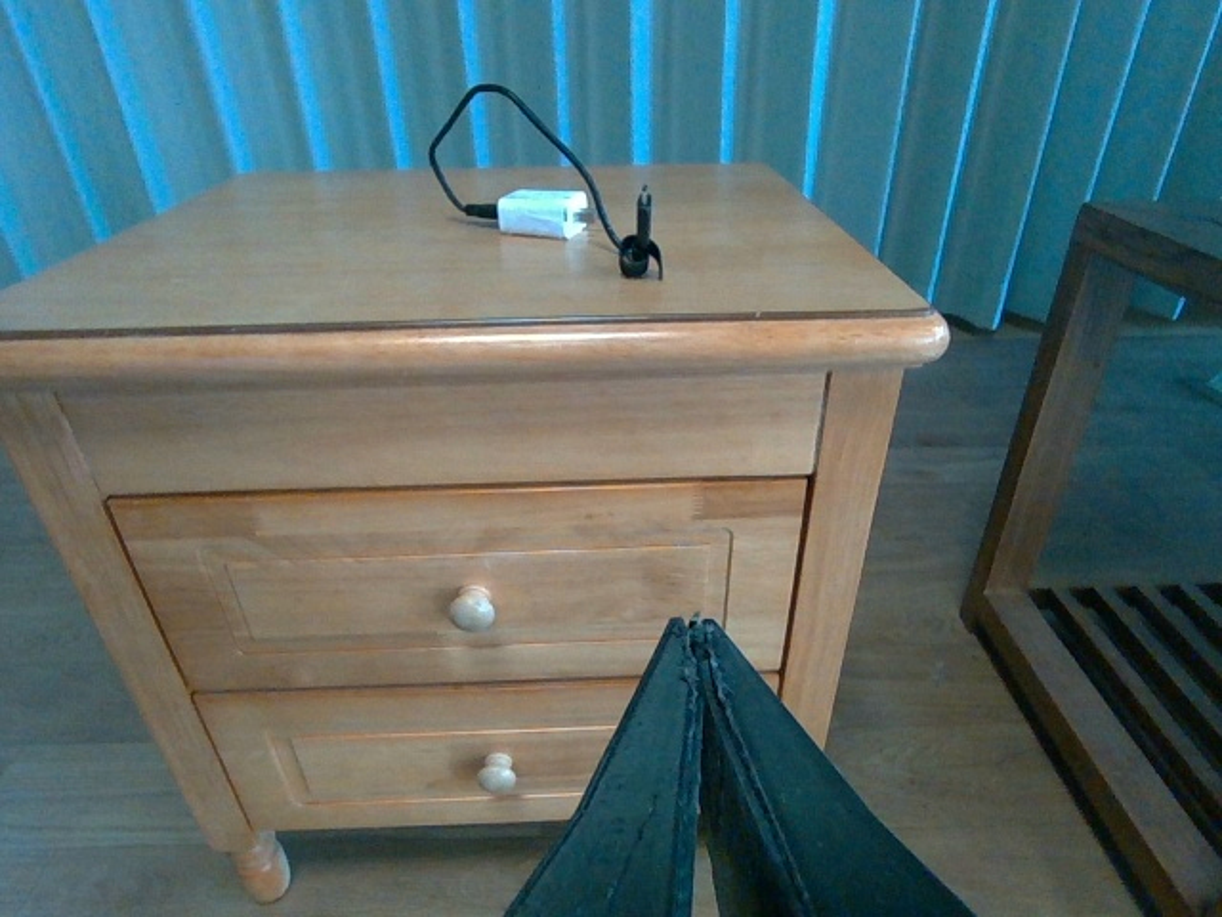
camera depth of the drawer at x=287, y=591 (millimeters) = 433
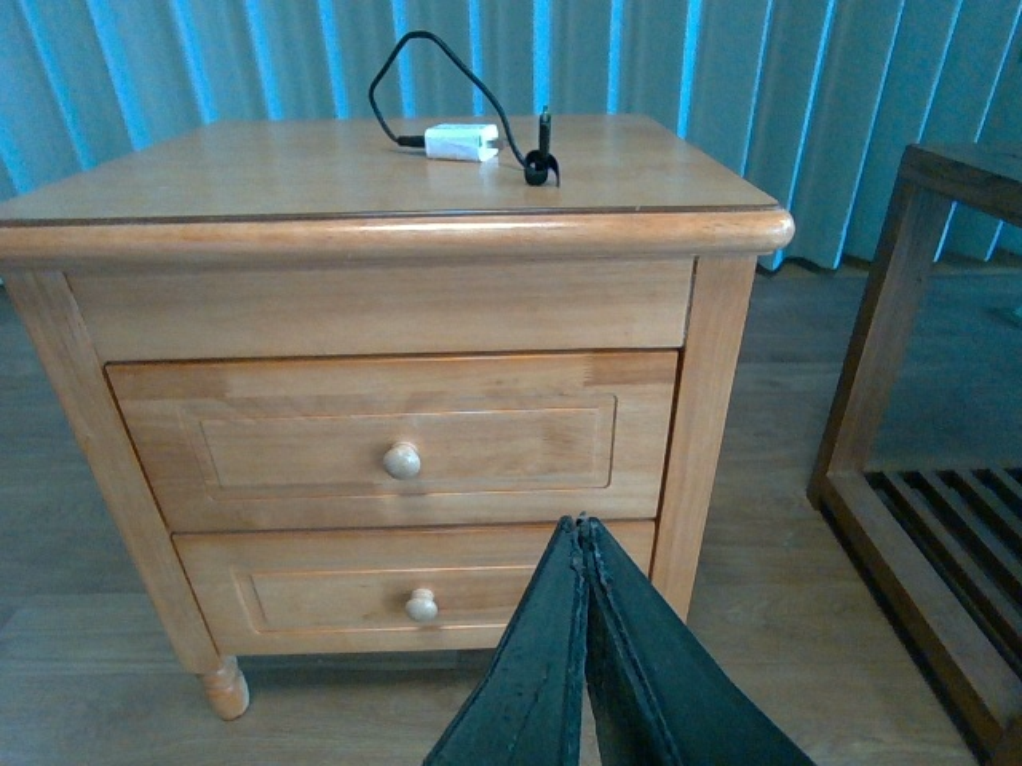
camera depth of the drawer at x=249, y=446 (millimeters) = 442
